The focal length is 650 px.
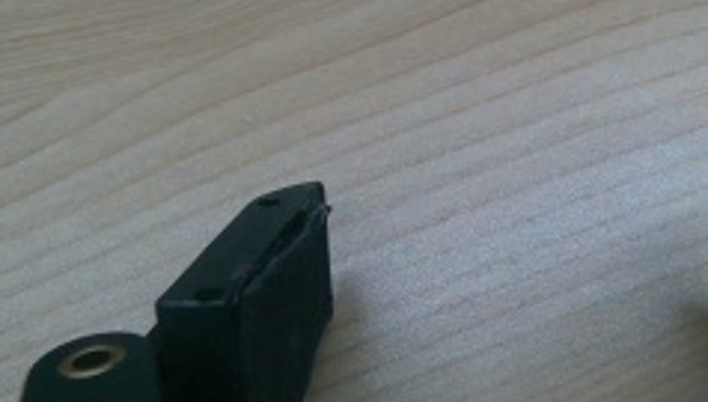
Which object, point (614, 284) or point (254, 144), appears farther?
point (254, 144)

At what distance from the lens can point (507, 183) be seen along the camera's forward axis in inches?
4.56

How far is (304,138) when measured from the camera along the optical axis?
127 millimetres

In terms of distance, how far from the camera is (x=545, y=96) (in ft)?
0.407

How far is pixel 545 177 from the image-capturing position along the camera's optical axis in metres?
0.115

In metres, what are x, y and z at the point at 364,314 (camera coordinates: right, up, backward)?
(0.002, -0.019, -0.108)

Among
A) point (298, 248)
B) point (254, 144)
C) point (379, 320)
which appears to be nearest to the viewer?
point (298, 248)

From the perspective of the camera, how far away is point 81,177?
0.424 ft

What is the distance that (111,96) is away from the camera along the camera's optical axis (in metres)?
0.138

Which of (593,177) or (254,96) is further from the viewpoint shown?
(254,96)

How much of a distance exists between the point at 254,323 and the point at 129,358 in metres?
0.012

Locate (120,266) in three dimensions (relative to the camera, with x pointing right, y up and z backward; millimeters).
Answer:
(-39, -11, -119)

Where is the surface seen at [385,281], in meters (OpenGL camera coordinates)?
(0.006, -0.014, -0.110)

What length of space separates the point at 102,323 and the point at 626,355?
0.085 metres

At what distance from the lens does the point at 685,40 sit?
12.6 cm

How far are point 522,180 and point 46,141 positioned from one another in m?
0.091

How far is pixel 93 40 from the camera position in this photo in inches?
5.79

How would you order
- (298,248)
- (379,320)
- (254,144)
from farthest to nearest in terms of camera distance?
(254,144) → (379,320) → (298,248)

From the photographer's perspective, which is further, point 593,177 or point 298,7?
point 298,7

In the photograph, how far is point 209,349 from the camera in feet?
0.225

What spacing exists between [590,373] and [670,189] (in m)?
0.038

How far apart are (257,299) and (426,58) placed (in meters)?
0.077
